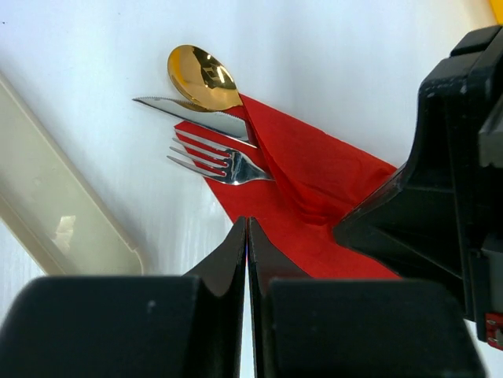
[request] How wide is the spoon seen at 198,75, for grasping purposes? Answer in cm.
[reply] approx. 3.5 cm
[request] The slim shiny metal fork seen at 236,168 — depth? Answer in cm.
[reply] approx. 22.6 cm
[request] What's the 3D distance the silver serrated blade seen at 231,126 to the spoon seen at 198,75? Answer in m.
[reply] approx. 0.042 m
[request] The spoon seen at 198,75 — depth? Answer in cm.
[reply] approx. 20.9 cm
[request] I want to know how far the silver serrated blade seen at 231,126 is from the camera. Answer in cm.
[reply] approx. 22.8 cm
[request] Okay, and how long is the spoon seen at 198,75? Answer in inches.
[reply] approx. 2.1 in
